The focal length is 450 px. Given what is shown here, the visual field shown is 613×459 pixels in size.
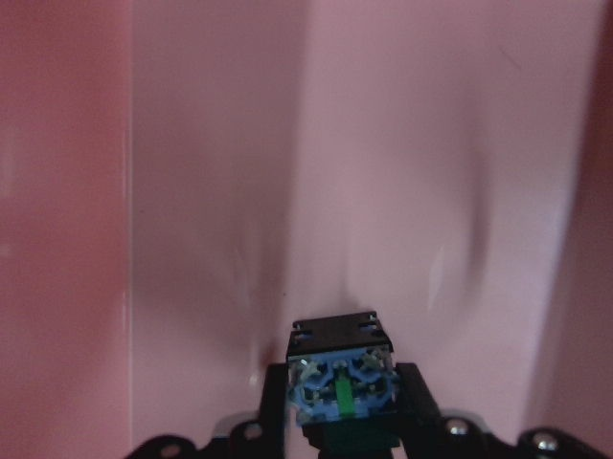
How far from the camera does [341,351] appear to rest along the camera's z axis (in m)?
0.14

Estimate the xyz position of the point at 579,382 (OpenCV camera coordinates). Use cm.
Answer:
(10.3, 5.8, 16.8)

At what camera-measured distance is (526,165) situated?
0.15 metres

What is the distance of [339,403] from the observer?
138 millimetres

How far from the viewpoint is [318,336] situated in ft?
0.49

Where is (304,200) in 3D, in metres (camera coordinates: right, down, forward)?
(-0.001, -0.011, 0.158)

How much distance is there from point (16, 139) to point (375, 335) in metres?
0.14

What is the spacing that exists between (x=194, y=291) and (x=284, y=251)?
3.7cm

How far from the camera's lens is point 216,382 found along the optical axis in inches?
6.77

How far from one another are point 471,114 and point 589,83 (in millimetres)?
40

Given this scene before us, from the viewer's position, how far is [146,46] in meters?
0.15

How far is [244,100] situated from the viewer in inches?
5.95

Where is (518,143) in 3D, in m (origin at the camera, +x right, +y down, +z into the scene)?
(0.072, -0.030, 0.151)

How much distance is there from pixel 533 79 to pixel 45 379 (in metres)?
0.21

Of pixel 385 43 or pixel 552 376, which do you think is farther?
pixel 552 376

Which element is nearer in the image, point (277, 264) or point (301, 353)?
point (301, 353)

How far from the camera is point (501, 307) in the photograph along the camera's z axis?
0.536 ft

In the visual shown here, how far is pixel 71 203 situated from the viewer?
0.518 feet

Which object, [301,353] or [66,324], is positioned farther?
[66,324]

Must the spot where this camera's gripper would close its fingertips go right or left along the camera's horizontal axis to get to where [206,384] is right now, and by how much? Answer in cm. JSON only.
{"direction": "left", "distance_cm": 5.1}

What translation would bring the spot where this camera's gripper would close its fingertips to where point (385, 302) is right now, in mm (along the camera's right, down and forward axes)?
(16, -31, 4)

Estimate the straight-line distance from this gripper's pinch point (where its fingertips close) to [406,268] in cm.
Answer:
5.0

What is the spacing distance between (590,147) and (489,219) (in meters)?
0.04

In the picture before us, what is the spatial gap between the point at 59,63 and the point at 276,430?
13.6cm

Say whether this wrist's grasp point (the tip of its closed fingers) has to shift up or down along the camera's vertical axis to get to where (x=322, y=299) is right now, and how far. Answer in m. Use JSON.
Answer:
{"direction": "up", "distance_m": 0.032}
